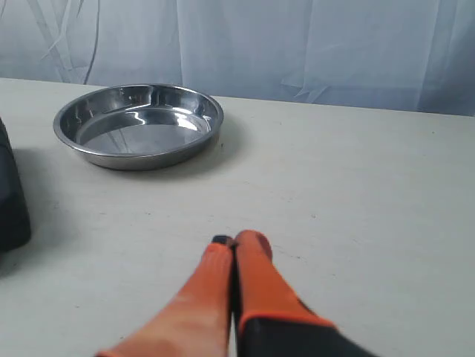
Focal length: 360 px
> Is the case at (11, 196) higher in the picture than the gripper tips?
Yes.
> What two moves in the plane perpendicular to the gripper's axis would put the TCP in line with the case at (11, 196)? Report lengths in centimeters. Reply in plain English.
The gripper should go 20.4 centimeters to the left and 7.6 centimeters down.
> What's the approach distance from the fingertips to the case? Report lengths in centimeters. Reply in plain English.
20.9 centimeters in the pointing direction.
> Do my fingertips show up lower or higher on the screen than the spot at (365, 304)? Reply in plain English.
The fingertips are higher in the 2D image.
